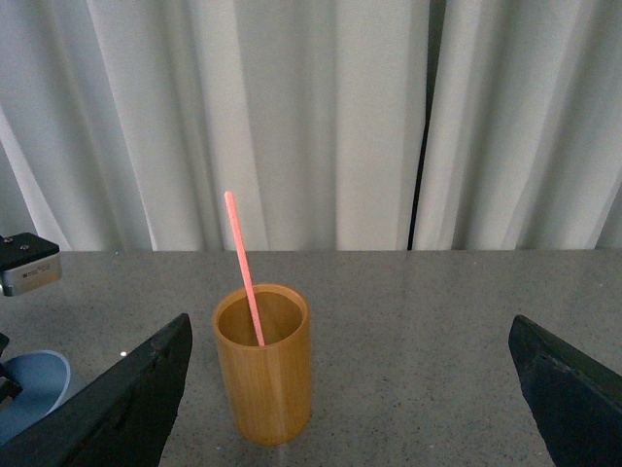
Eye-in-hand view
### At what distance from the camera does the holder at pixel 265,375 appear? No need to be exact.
approximately 30 centimetres

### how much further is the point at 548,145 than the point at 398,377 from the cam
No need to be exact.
approximately 14 centimetres

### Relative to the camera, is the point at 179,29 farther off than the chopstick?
yep

